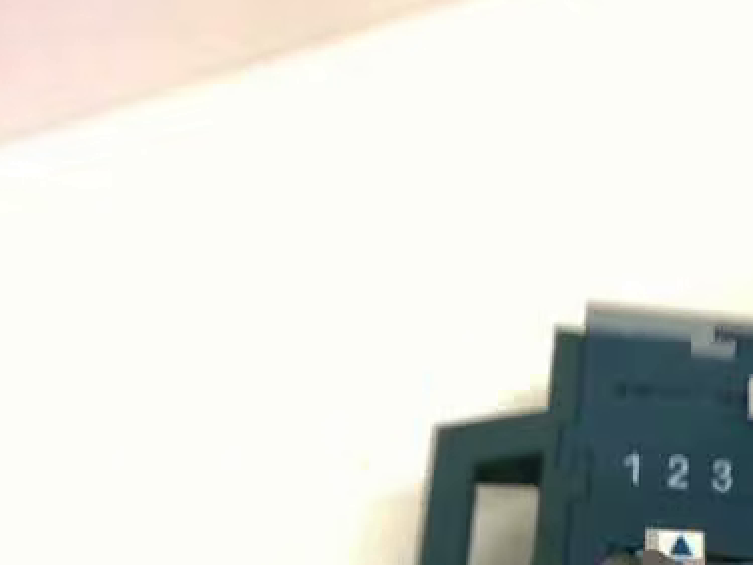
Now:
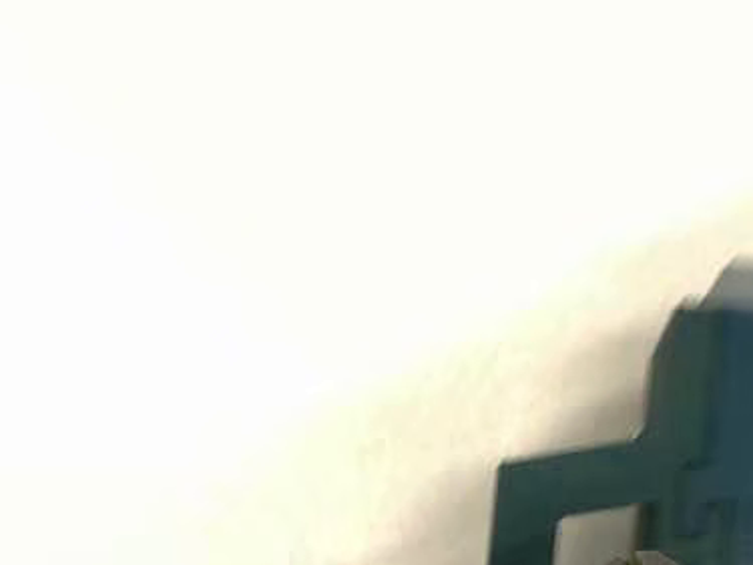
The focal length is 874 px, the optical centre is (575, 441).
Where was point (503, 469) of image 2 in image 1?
[437, 430]
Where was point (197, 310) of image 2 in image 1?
[204, 370]
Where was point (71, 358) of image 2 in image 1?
[100, 403]
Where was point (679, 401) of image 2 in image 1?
[559, 387]
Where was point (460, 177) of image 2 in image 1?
[409, 282]
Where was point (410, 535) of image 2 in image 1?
[362, 536]
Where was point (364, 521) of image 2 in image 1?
[326, 525]
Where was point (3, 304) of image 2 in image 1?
[49, 364]
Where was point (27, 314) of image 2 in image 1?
[68, 371]
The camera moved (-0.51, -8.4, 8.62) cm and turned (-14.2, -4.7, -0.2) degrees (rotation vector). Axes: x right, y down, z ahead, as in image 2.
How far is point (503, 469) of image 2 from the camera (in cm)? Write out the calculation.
In image 1: (437, 430)
Lens distortion: small
Corrected for the turn = (437, 430) rotated by (14.2, 4.7, 0.2) degrees = (507, 209)
Shift in y = 209 - 469 = -260 px
Pixels from centre = 209 - 441 = -232 px
Depth = (focal length * move down - pixels from centre * move ahead) / shift = (874 * (-8.4) - (-232) * 8.62) / (-260) = (-7341.6 - (-1999.84)) / (-260) = -5341.76 / (-260) = 20.5 cm
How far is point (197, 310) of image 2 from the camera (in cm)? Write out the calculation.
In image 1: (204, 370)
Lens distortion: small
Corrected for the turn = (204, 370) rotated by (14.2, 4.7, 0.2) degrees = (270, 147)
Shift in y = 147 - 310 = -163 px
Pixels from centre = 147 - 441 = -294 px
Depth = (focal length * move down - pixels from centre * move ahead) / shift = (874 * (-8.4) - (-294) * 8.62) / (-163) = (-7341.6 - (-2534.28)) / (-163) = -4807.32 / (-163) = 29.5 cm
